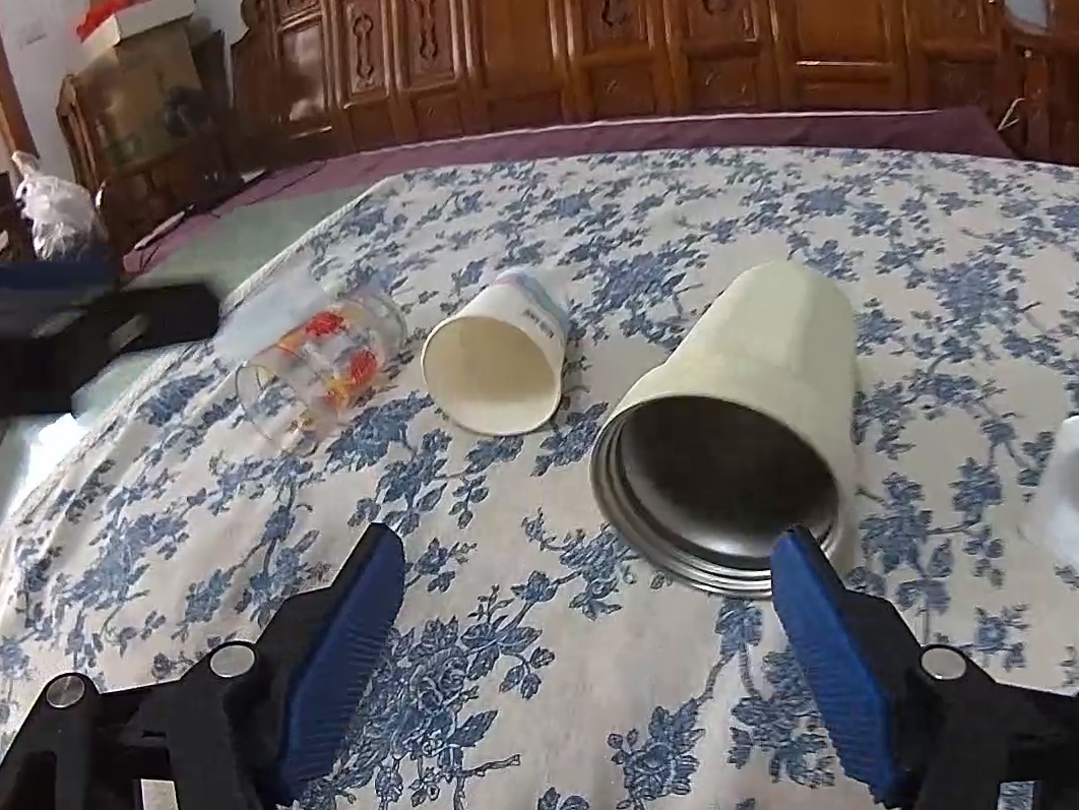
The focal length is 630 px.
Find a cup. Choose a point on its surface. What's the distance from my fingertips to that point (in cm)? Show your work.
Where the fingertips would meet: pixel (592, 550), depth ≈ 12.9 cm
Cup: pixel (492, 364), depth ≈ 31.2 cm
Forward = object depth − fingertip depth = 31.2 − 12.9 = 18.3 cm
Right of the fingertips ≈ -4.9 cm
Down from the fingertips ≈ -4.3 cm
Straight-line distance = √(forward² + right² + down²) = √(18.3² + (-4.9)² + (-4.3)²) = 19.4 cm
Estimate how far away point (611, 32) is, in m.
1.196
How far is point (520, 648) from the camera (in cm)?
22.0
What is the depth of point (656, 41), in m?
1.170
